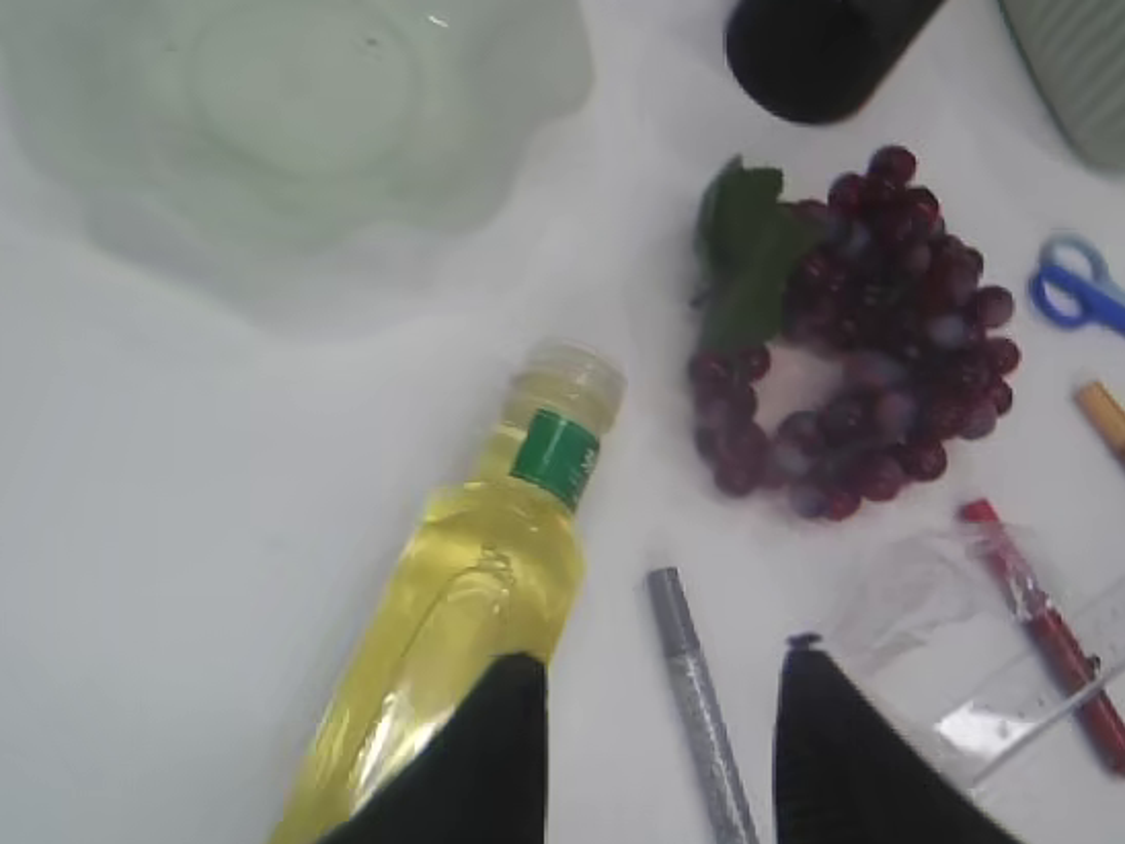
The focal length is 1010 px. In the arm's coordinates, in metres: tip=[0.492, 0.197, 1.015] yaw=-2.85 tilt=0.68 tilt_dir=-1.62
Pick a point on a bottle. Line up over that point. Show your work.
Bottle: pixel (483, 586)
Spot straight below the gripper: (464, 731)
Gap right in the picture ≈ -0.001 m
Gap up in the picture ≈ 0.045 m
Picture right, in the arm's axes = (cos(yaw), sin(yaw)) = (cos(-2.85), sin(-2.85)) = (-0.958, -0.287)
Picture up, in the arm's axes = (-sin(yaw), cos(yaw)) = (0.287, -0.958)
Move = gap right × picture right + gap up × picture up = -0.001 × (-0.958, -0.287) + 0.045 × (0.287, -0.958) = (0.014, -0.043) m
Goal = tip + move = (0.492, 0.197) + (0.014, -0.043) = (0.506, 0.154) m
Length of the move = √(0.014² + (-0.043)²) = 0.045 m
Lined up before moving (within 0.02 m)? 0.045 ≥ 0.02, so no
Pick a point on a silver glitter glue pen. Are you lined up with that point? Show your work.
Silver glitter glue pen: pixel (688, 668)
Spot straight below the gripper: (464, 731)
Gap right in the picture ≈ 0.081 m
Gap up in the picture ≈ 0.024 m
Picture right, in the arm's axes = (cos(yaw), sin(yaw)) = (cos(-2.85), sin(-2.85)) = (-0.958, -0.287)
Picture up, in the arm's axes = (-sin(yaw), cos(yaw)) = (0.287, -0.958)
Move = gap right × picture right + gap up × picture up = 0.081 × (-0.958, -0.287) + 0.024 × (0.287, -0.958) = (-0.071, -0.046) m
Goal = tip + move = (0.492, 0.197) + (-0.071, -0.046) = (0.421, 0.151) m
Length of the move = √((-0.071)² + (-0.046)²) = 0.085 m
Lined up (within 0.02 m)? 0.085 ≥ 0.02, so no
